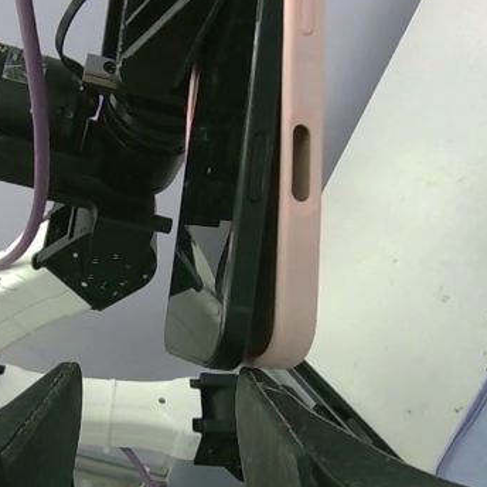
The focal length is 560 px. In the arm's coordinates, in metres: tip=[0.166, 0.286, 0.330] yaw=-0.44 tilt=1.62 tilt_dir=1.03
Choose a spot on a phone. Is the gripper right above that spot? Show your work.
Phone: at (234, 99)
Where the gripper would land: right of the image
Error right in the image ≈ 0.054 m (measured in the arm's xy plane; from this camera angle, the point appears left of the landing spot)
Error up in the image ≈ 0.061 m
Image right, in the arm's axes = (cos(yaw), sin(yaw)) = (cos(-0.44), sin(-0.44)) = (0.905, -0.426)
Image up, in the arm's axes = (-sin(yaw), cos(yaw)) = (0.426, 0.905)
Move = error right × image right + error up × image up = 0.054 × (0.905, -0.426) + 0.061 × (0.426, 0.905) = (0.075, 0.032) m
New position = tip + move = (0.166, 0.286) + (0.075, 0.032) = (0.241, 0.318) m
Length of the move = √(0.075² + 0.032²) = 0.082 m
Lined up (within 0.02 m)? 0.082 ≥ 0.02, so no
